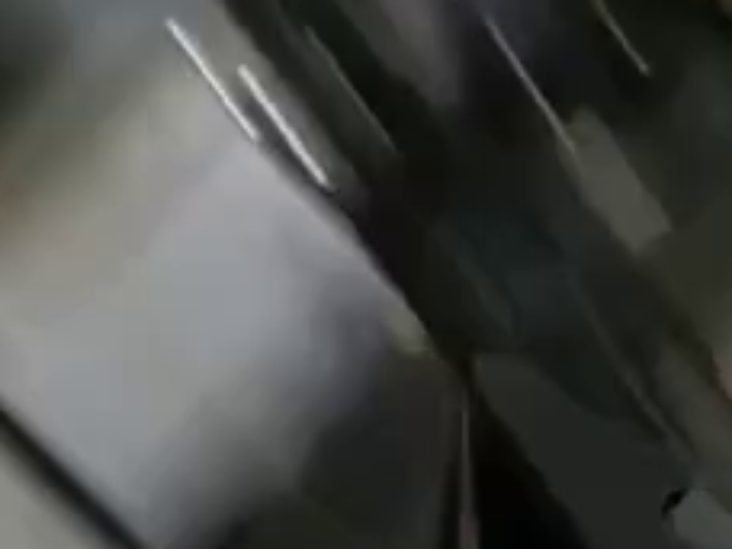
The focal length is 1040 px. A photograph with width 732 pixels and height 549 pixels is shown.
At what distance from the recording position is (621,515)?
71 millimetres

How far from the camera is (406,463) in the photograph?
0.080 meters

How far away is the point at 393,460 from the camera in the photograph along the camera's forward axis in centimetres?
8.1

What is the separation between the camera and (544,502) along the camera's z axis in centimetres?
7.7
